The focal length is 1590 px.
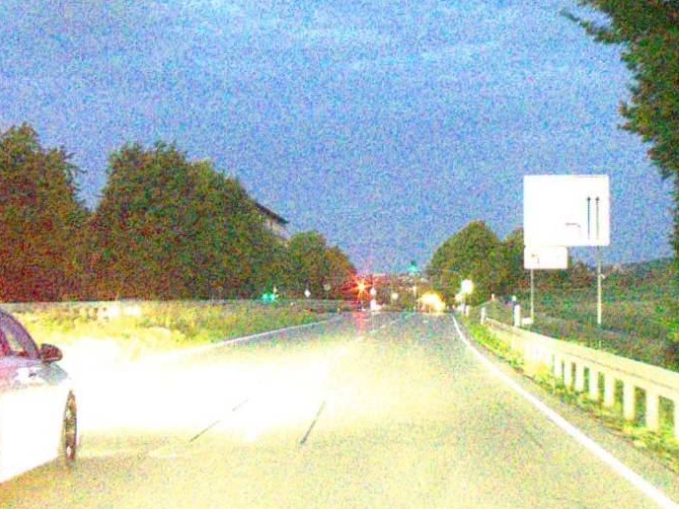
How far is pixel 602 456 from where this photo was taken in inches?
583

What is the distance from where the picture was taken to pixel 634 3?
2540 cm

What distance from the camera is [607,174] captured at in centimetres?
4989

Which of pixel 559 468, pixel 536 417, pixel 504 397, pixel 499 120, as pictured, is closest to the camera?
pixel 559 468

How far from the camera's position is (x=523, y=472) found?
13553 millimetres

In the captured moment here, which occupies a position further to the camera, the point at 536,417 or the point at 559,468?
the point at 536,417

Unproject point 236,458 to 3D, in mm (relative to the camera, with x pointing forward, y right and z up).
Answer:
(14481, -932, -1764)

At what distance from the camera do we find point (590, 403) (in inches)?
897

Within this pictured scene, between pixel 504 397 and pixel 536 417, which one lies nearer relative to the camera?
pixel 536 417

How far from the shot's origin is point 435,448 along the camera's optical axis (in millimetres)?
15576

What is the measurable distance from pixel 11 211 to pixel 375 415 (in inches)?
2456

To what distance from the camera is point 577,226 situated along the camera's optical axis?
47634 millimetres

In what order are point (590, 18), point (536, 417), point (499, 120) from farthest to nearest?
point (499, 120) → point (590, 18) → point (536, 417)

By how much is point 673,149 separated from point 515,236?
16988mm

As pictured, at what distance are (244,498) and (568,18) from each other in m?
19.0

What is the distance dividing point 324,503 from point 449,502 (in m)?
0.92

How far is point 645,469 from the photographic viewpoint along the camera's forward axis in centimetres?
1390

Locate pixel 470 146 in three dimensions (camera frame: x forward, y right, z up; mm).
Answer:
(47965, 3940, 3091)

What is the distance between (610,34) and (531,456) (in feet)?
50.7

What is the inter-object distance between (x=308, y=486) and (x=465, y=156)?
36.0 meters

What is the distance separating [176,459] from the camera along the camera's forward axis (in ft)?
47.2

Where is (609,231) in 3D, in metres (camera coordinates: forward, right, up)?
(47.16, 8.04, 0.66)
